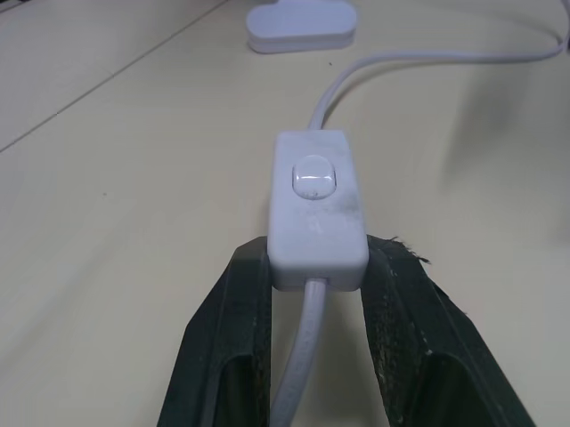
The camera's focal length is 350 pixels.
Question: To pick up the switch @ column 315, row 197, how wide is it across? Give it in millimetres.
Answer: 12 millimetres

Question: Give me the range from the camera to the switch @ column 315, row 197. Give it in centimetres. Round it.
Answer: 9 centimetres

